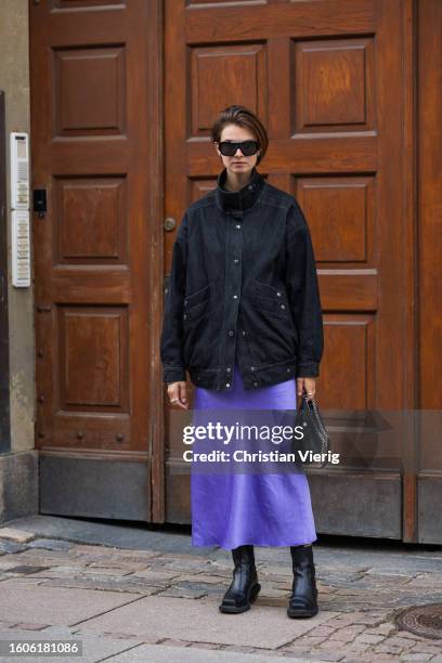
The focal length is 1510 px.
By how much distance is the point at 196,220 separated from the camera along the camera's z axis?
6094 millimetres

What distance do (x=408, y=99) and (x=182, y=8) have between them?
4.27 feet

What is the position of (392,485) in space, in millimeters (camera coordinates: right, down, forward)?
(825, 742, 7254)

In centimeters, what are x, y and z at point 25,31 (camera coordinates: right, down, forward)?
(-102, -157, 790)

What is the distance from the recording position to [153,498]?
7.74m

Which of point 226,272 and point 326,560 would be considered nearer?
point 226,272

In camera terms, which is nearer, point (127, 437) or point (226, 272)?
point (226, 272)

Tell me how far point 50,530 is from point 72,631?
2008mm

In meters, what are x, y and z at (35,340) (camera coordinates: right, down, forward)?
(-0.98, 0.05, 8.00)

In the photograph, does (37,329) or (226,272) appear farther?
(37,329)

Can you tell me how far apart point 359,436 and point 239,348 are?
1.58 m

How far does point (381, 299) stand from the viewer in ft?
23.8

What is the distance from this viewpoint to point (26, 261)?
7898 mm

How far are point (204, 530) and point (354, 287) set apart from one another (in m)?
1.71

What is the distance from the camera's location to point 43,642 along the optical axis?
217 inches

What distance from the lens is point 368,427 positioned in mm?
7305

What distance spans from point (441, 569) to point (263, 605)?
116 cm

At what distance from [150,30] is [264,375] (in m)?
2.48

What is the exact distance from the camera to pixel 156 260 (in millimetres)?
7684

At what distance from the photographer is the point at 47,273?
795cm

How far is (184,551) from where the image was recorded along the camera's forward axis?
738 centimetres
